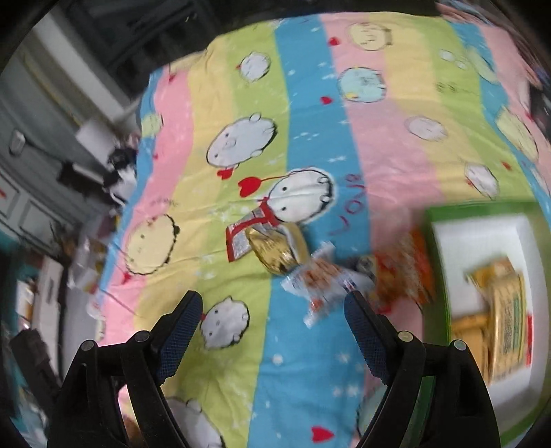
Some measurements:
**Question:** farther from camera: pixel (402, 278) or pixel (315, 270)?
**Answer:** Pixel (315, 270)

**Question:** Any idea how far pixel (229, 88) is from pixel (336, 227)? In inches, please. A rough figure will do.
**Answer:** 16 in

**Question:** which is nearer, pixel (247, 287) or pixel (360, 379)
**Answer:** Pixel (360, 379)

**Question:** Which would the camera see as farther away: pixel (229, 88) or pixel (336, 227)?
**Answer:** Pixel (229, 88)

